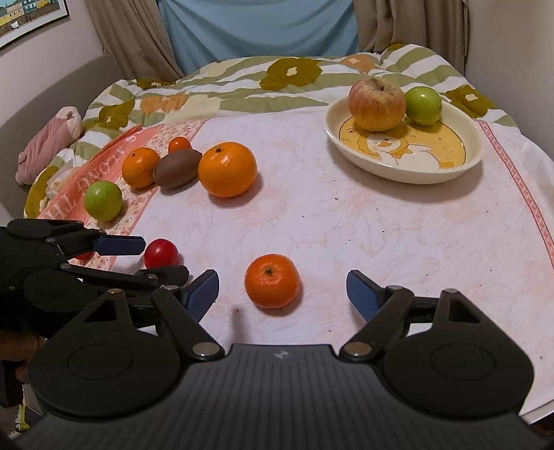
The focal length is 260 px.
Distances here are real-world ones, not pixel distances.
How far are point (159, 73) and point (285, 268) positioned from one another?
1694mm

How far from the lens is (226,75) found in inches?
42.74

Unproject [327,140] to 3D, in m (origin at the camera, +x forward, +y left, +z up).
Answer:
(0.310, -0.058, 0.092)

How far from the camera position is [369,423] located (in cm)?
3.3

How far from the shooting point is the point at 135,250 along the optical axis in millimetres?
215

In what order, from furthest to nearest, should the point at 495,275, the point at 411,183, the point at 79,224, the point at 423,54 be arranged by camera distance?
1. the point at 423,54
2. the point at 411,183
3. the point at 79,224
4. the point at 495,275

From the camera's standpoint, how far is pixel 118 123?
0.908 meters

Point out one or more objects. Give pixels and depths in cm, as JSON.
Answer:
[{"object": "mandarin", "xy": [272, 281], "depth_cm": 16.5}, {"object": "dish", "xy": [405, 172], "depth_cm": 20.7}]

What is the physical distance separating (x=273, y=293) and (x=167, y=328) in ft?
0.336

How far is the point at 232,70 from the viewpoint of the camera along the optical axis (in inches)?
42.56

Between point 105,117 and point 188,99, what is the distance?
0.450 metres

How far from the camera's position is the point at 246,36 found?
1.276m

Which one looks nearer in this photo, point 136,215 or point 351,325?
point 351,325

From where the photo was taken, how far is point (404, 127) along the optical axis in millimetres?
299

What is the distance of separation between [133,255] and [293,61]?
3.288 ft

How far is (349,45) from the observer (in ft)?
4.109

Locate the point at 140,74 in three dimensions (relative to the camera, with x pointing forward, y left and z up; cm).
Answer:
(133.3, 91.8, 91.5)

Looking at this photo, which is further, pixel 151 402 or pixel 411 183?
pixel 411 183
